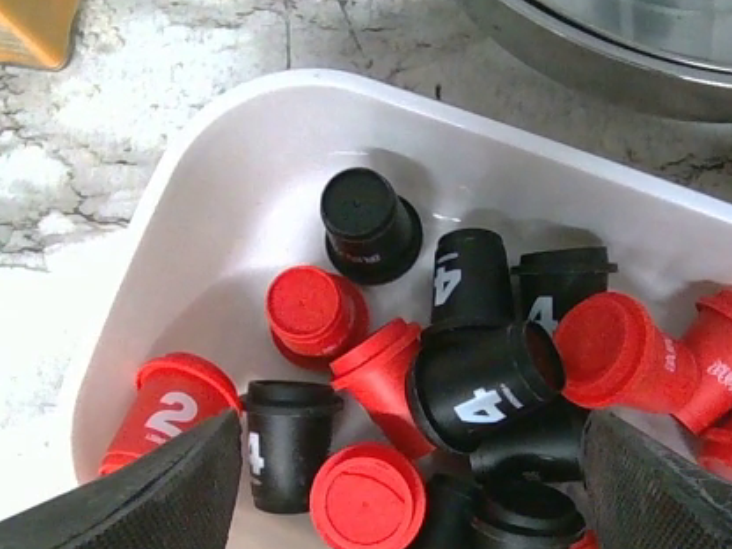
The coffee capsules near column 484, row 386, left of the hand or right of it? Right
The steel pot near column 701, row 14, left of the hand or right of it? Right
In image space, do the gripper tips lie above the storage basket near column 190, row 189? No
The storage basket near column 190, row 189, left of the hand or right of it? Left
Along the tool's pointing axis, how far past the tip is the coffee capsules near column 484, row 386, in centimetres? 3.9 centimetres
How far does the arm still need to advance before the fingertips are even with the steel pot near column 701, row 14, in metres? 0.194 metres
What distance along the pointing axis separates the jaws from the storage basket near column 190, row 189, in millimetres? 98 millimetres
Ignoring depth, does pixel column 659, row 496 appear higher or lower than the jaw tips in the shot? Lower
